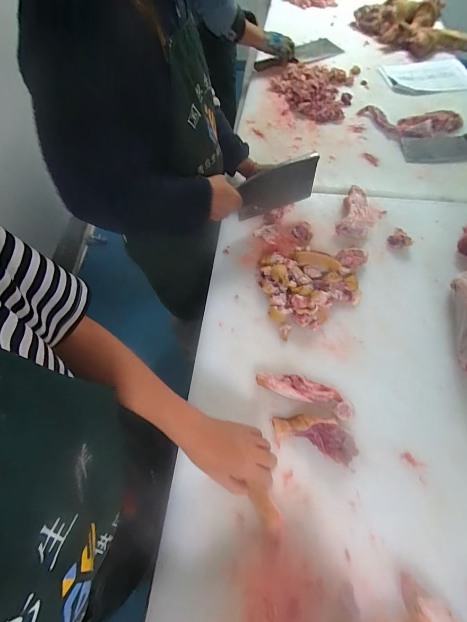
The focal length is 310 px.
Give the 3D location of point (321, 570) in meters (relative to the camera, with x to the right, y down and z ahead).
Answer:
(0.131, 0.385, 0.454)

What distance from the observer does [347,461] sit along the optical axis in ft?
1.664

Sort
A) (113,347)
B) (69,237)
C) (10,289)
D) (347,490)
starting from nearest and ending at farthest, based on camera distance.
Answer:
(10,289)
(113,347)
(347,490)
(69,237)

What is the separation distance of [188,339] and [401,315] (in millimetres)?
865

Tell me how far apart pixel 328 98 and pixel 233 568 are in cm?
116.1

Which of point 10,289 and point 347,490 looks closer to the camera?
point 10,289

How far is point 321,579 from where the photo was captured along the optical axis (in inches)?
17.67

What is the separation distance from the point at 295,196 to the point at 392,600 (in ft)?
2.407

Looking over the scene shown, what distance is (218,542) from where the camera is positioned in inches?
17.83

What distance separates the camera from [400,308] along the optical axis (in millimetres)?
651

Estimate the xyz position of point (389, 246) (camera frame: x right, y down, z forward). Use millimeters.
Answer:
(364, -151, 717)

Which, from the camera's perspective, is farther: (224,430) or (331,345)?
(331,345)

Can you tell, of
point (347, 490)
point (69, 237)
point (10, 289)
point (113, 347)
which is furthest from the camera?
point (69, 237)

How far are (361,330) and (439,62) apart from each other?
3.557 ft

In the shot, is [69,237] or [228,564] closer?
[228,564]

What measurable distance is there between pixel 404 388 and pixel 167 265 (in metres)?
0.599

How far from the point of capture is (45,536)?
0.222 metres

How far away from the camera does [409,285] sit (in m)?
0.675

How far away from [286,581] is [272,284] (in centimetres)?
50.7

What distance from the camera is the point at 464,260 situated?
2.220 ft

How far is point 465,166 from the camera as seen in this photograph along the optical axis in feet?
2.692

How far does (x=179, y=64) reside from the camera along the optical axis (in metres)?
0.465

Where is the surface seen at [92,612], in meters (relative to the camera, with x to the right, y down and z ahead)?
(-0.169, 0.363, 0.368)
